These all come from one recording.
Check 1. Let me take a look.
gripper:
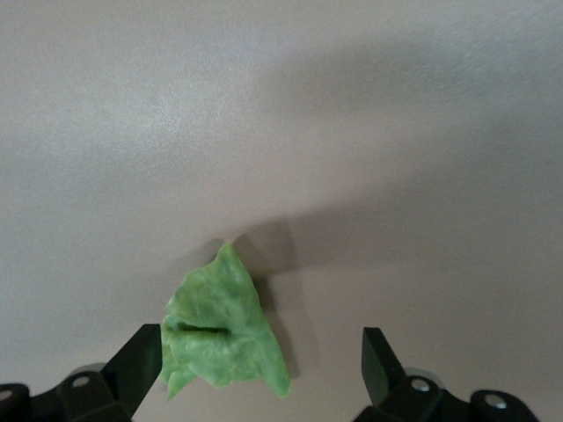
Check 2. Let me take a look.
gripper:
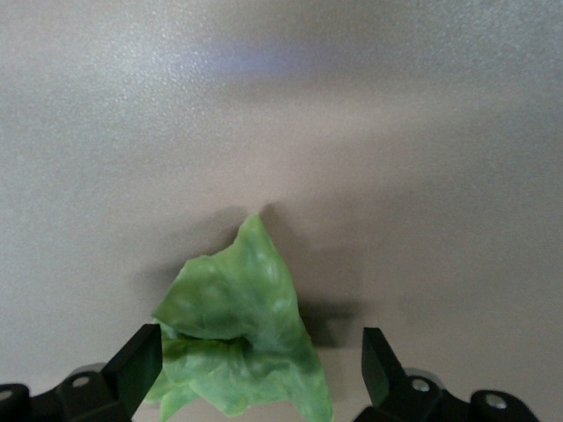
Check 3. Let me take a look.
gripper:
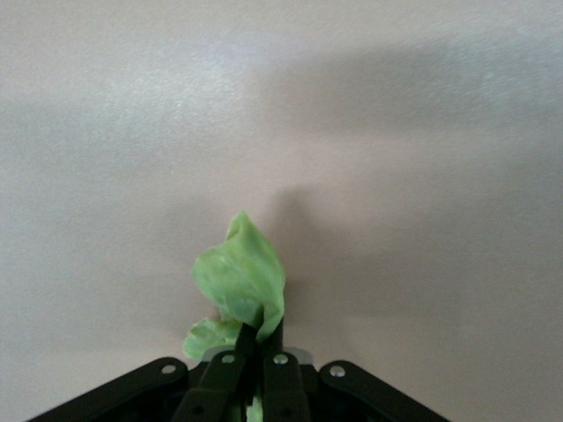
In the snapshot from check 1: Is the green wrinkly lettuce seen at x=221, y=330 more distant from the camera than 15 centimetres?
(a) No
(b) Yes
b

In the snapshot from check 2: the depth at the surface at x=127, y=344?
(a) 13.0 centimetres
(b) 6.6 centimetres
a

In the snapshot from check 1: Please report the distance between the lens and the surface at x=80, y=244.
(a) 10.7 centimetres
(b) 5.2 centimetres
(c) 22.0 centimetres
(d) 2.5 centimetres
c

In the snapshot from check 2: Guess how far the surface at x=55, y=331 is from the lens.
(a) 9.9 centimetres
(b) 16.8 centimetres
b

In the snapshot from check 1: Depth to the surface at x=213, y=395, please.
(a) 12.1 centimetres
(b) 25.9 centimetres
b

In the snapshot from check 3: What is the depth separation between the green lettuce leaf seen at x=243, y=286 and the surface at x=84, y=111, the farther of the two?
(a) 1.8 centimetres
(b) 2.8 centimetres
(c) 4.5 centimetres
b

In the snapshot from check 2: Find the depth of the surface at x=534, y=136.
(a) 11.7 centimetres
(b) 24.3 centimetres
a

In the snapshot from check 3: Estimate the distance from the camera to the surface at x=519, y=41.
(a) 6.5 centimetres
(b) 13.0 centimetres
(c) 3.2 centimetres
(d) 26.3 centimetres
b

